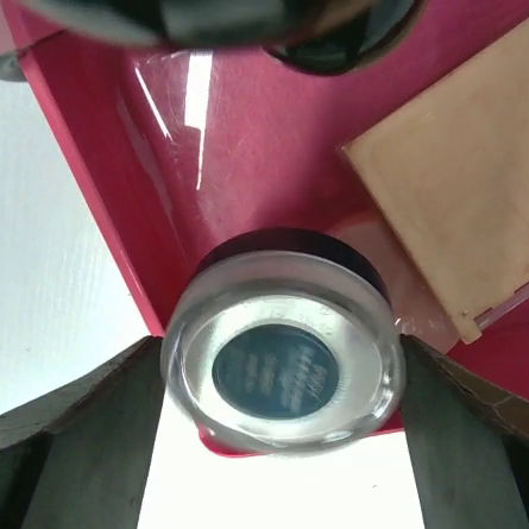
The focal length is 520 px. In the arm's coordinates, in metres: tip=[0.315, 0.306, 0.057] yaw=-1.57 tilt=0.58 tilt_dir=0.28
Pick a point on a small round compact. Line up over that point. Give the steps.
Small round compact: pixel (283, 357)
Where the gripper would land: (277, 344)
Error right in the picture ≈ 0.007 m
Error up in the picture ≈ 0.010 m (measured parallel to the ground, though from here the point appears below the landing spot)
Picture right, in the arm's axes = (cos(yaw), sin(yaw)) = (cos(-1.57), sin(-1.57)) = (0.001, -1.000)
Picture up, in the arm's axes = (-sin(yaw), cos(yaw)) = (1.000, 0.001)
Move = error right · picture right + error up · picture up = 0.007 · (0.001, -1.000) + 0.010 · (1.000, 0.001) = (0.010, -0.007) m
Goal = tip + move = (0.315, 0.306) + (0.010, -0.007) = (0.325, 0.299) m
Length of the move = √(0.010² + (-0.007)²) = 0.012 m
Lined up before moving (within 0.02 m)? 0.012 < 0.02, so yes
